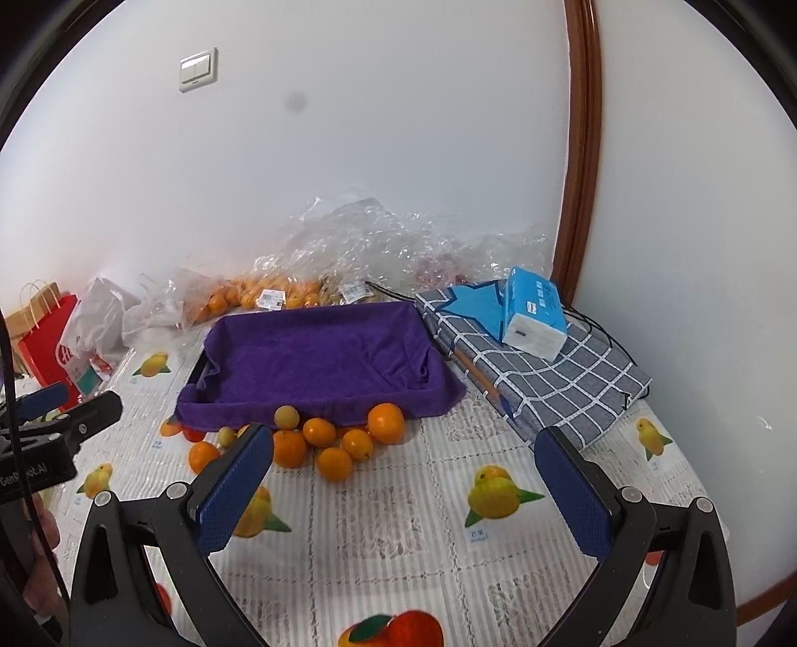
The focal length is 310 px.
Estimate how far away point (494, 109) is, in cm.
47.9
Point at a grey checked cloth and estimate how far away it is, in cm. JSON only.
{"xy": [582, 391], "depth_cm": 35.9}
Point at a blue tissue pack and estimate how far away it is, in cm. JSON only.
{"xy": [535, 326], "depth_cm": 39.2}
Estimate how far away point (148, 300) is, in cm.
38.6
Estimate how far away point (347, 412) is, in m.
0.327
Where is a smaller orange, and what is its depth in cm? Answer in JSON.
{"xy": [319, 432], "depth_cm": 30.1}
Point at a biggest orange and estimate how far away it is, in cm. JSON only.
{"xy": [386, 418], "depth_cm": 30.8}
